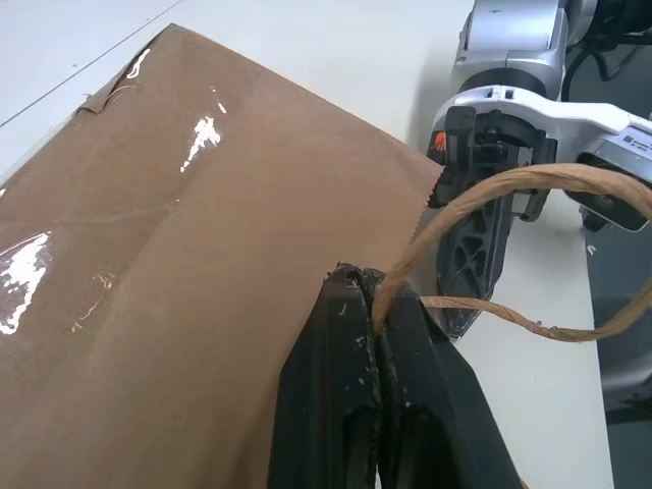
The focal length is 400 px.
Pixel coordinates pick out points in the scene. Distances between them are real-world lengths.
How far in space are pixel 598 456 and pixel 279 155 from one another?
184 millimetres

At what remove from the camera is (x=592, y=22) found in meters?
0.245

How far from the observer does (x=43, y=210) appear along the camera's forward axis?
102 millimetres

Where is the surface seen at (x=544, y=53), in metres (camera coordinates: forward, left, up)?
(0.206, -0.115, 0.101)

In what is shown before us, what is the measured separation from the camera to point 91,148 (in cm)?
11.1

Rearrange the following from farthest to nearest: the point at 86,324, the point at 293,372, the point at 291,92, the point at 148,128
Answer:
the point at 291,92 → the point at 148,128 → the point at 86,324 → the point at 293,372

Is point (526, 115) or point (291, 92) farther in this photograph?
point (526, 115)

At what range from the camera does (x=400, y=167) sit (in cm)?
13.6

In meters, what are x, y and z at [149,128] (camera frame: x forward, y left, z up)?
(0.116, 0.051, 0.034)

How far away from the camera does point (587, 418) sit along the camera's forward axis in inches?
7.09

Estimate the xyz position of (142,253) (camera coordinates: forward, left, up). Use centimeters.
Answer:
(10.5, 4.8, -0.2)

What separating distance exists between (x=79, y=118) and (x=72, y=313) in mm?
59

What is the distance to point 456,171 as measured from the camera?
0.647 feet

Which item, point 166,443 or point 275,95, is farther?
point 275,95

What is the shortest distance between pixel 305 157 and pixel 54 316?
0.081m

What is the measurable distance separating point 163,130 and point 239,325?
0.062 metres

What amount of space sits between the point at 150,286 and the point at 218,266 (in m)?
0.018

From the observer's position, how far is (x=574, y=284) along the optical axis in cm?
22.0

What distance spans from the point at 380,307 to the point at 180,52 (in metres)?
0.112

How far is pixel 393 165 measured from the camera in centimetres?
13.6

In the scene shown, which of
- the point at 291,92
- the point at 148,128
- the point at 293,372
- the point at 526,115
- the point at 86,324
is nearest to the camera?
the point at 293,372

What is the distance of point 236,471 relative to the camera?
3.28 inches
